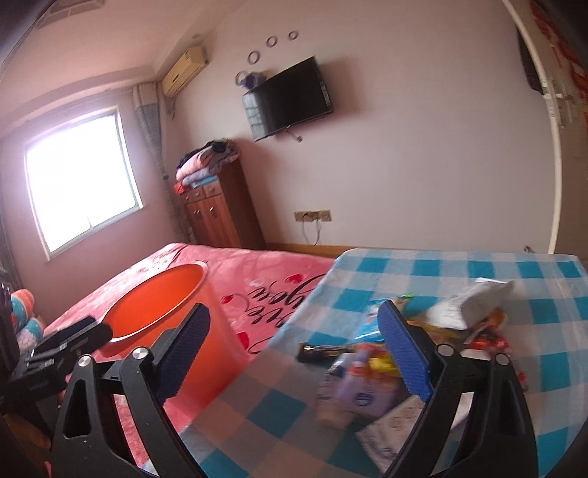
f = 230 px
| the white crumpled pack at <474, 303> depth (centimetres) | 21 |
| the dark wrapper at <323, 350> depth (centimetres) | 27 |
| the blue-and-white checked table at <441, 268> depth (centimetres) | 36 |
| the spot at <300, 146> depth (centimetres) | 157 |
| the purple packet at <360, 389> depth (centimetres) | 17 |
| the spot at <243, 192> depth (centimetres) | 207 |
